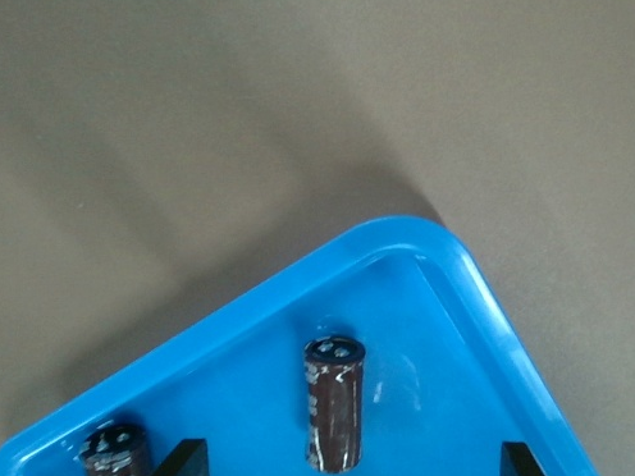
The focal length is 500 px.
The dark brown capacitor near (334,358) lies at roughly 22 centimeters from the camera.
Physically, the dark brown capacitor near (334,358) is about 7 centimeters in length.
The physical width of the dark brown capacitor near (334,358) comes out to 2 centimeters.
